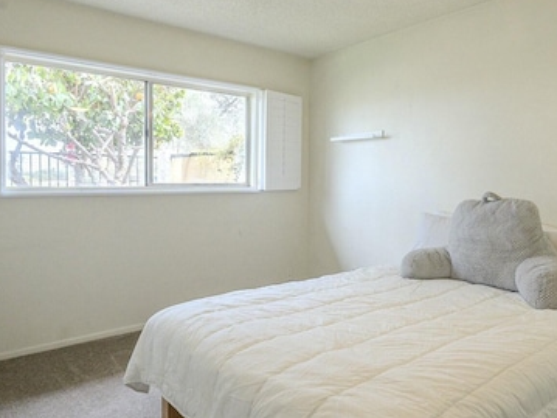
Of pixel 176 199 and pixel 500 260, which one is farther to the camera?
pixel 176 199

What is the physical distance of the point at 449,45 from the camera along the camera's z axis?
9.55ft

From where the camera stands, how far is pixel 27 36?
3125 mm

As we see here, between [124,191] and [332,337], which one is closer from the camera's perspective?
[332,337]

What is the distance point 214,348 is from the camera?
1566 millimetres

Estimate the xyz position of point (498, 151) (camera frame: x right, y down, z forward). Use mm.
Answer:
(1488, -386, 2638)

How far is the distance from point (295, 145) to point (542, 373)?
328 cm

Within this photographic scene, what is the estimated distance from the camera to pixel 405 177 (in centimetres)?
333

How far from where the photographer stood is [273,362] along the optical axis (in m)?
1.39

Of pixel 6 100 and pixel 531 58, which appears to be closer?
pixel 531 58

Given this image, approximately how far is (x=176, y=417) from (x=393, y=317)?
1.01 metres

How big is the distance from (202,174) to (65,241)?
113 cm

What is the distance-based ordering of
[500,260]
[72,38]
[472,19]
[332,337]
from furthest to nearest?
1. [72,38]
2. [472,19]
3. [500,260]
4. [332,337]

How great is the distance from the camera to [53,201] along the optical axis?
10.8 ft

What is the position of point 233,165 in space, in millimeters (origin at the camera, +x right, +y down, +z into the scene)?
(-384, -413, 4122)

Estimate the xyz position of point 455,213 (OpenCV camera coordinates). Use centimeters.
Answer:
(106, 3, 240)

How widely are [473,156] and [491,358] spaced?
1.85 meters

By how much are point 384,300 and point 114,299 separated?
2.31 meters

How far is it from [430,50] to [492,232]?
5.40 ft

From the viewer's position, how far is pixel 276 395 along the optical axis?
49.0 inches

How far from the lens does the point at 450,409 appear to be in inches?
42.8

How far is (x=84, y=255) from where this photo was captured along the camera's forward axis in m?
3.42

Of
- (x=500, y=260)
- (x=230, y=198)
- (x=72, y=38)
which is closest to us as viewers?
(x=500, y=260)
